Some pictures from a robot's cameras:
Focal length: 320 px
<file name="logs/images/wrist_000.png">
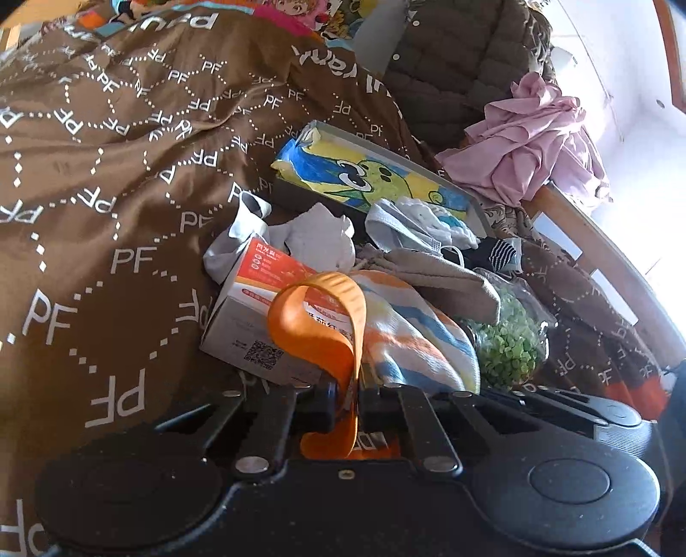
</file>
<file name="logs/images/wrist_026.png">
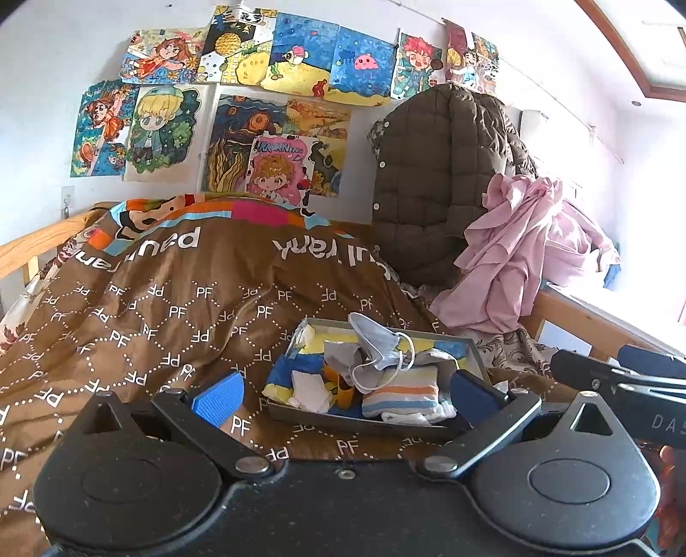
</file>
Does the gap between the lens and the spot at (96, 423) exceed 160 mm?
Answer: No
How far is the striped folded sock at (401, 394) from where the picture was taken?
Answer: ~440 mm
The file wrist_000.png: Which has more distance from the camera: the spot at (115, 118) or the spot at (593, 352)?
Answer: The spot at (593, 352)
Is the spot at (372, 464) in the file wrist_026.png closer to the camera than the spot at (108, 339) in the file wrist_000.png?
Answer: Yes
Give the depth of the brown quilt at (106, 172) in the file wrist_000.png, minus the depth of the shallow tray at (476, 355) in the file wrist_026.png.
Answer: -409 mm
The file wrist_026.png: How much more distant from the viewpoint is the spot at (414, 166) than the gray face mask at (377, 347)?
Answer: ~434 mm
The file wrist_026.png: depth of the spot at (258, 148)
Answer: ~1066 mm
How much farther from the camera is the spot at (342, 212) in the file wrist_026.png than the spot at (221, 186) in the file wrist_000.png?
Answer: 982 mm
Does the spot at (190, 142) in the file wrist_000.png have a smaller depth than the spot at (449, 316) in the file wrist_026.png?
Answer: Yes
